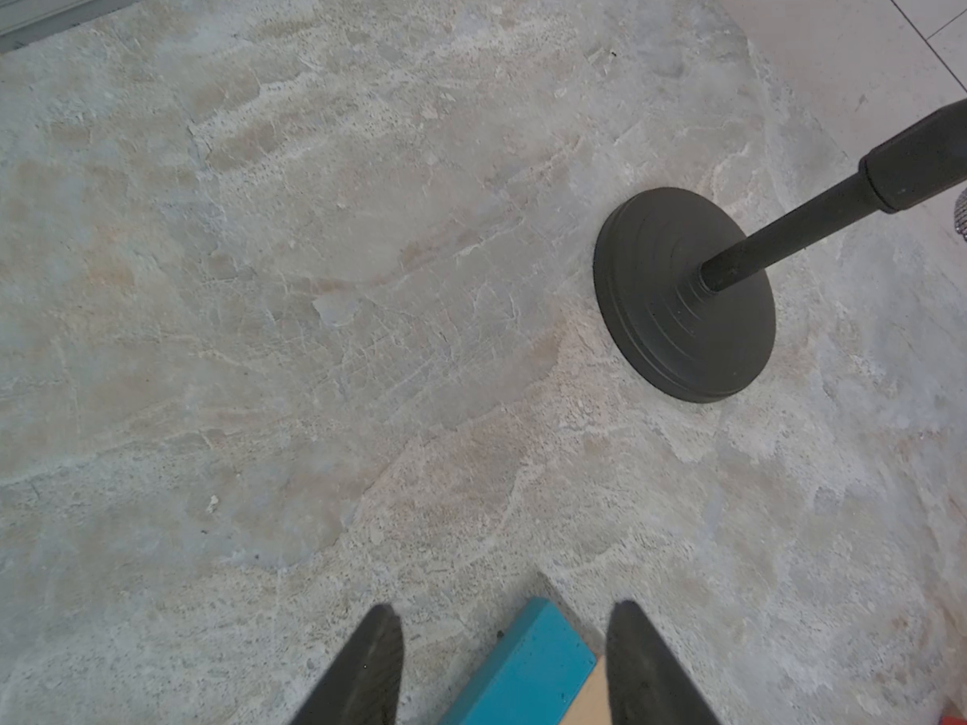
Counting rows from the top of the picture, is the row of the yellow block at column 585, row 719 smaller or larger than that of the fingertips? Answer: larger
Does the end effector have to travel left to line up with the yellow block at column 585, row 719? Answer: nope
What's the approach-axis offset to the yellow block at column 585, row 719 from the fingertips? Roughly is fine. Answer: 5 cm
